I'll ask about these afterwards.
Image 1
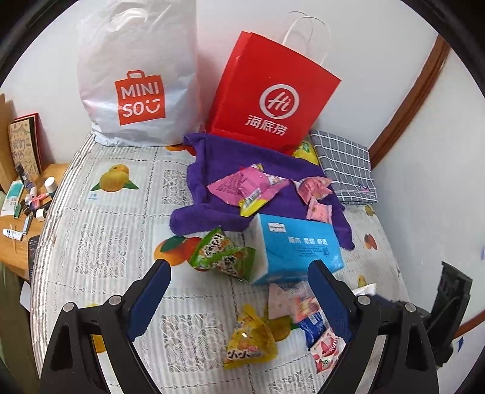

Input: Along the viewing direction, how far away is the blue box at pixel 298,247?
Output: around 9.7 inches
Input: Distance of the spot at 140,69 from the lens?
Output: around 7.7 inches
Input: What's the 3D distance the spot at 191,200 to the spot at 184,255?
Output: around 3.9 inches
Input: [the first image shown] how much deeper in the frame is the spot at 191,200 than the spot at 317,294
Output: around 8.3 inches
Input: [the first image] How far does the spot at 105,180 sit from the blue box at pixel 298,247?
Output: around 12.9 inches
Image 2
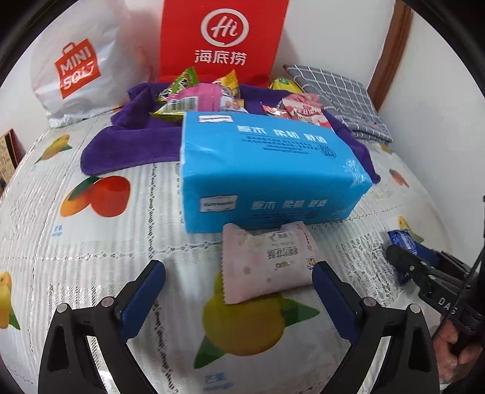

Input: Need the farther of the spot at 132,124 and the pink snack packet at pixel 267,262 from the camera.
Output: the spot at 132,124
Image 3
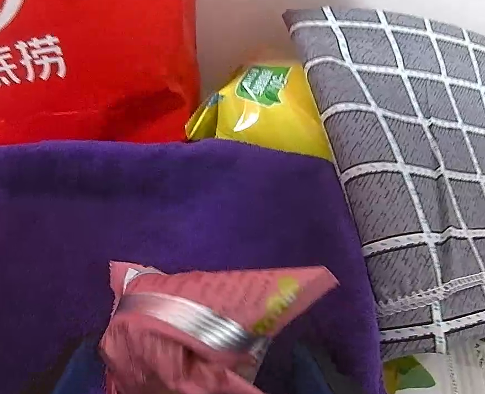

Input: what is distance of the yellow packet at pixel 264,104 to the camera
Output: around 8.0 inches
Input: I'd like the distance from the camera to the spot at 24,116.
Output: around 7.0 inches
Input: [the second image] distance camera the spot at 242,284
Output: around 4.3 inches
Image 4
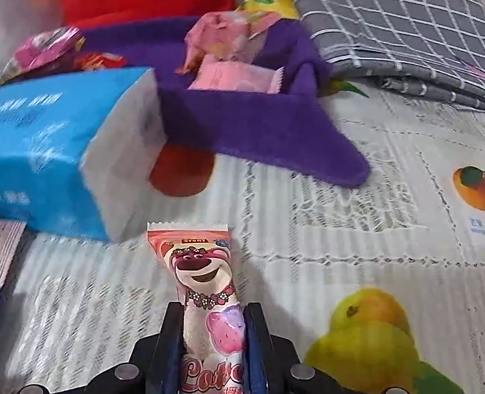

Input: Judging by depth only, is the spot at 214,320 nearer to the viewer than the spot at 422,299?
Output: yes
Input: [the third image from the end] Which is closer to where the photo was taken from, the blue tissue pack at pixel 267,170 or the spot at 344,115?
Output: the blue tissue pack at pixel 267,170
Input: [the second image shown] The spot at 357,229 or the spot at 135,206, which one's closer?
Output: the spot at 135,206
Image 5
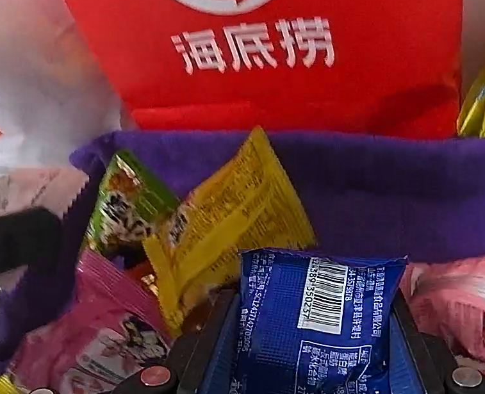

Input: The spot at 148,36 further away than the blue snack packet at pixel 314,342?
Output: yes
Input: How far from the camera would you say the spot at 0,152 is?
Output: around 11.9 inches
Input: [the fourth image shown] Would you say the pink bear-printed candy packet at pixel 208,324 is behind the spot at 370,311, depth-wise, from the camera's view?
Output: no
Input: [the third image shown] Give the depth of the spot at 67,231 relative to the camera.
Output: around 7.0 inches
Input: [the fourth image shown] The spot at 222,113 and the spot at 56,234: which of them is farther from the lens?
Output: the spot at 222,113
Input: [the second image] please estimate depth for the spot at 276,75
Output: around 15.4 inches
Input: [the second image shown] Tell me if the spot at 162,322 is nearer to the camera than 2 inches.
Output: no
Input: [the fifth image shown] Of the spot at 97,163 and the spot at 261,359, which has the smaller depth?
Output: the spot at 261,359
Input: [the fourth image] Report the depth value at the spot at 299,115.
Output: around 6.9 inches
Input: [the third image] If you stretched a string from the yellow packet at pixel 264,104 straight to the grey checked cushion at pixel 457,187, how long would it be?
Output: around 5.1 inches
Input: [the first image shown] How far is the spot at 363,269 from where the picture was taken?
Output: around 14.2 inches
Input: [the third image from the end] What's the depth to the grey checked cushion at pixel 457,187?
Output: around 7.1 inches
